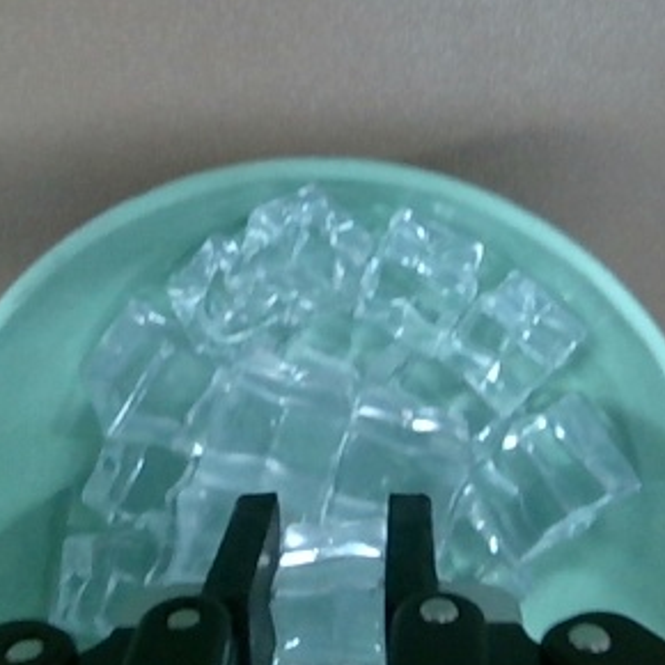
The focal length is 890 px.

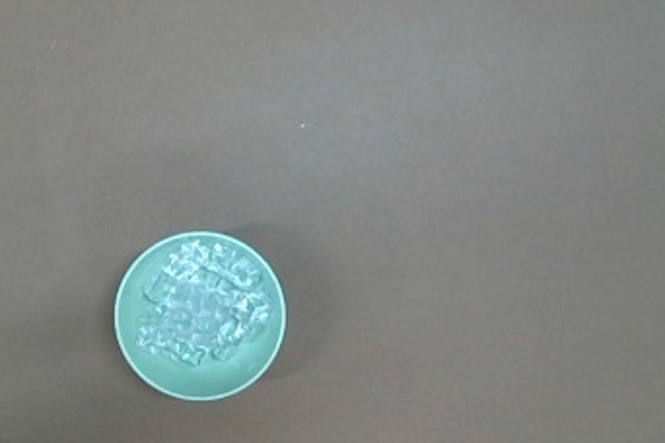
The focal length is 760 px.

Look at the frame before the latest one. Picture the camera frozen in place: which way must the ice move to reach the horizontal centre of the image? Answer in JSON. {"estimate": "left"}
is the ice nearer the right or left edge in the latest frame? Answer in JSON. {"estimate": "left"}
